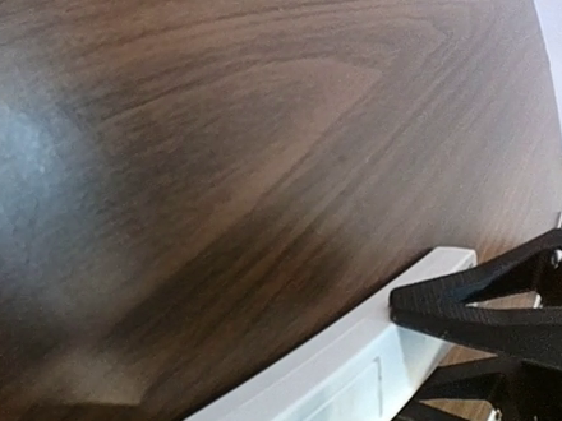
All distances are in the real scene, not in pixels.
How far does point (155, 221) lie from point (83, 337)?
30 millimetres

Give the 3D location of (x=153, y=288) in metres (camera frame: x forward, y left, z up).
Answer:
(0.092, 0.028, -0.017)

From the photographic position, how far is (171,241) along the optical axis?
0.314 feet

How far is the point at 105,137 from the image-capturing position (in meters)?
0.08

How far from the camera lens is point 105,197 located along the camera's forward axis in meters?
0.08

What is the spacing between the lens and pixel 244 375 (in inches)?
4.35

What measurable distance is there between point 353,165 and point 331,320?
0.172ft

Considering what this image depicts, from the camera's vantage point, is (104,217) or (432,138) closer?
(104,217)

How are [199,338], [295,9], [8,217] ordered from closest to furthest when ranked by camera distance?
[8,217], [199,338], [295,9]

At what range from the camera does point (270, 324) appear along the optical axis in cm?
11.7

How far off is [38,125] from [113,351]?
0.163 feet

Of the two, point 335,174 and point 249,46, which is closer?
point 249,46

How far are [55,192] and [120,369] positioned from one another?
4.1 cm

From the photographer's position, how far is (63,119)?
7.7 cm

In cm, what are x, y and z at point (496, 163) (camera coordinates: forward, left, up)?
(26.5, -14.5, 3.2)

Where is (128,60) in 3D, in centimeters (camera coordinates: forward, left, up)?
(8.7, 3.3, 3.4)

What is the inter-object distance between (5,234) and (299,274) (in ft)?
0.27

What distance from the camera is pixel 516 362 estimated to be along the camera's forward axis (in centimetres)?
16.2

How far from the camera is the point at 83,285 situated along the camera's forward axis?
8.0 cm

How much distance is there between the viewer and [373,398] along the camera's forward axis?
11.7cm

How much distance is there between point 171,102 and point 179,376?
65 mm

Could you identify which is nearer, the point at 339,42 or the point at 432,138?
the point at 339,42

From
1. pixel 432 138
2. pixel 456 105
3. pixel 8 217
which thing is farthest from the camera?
pixel 456 105
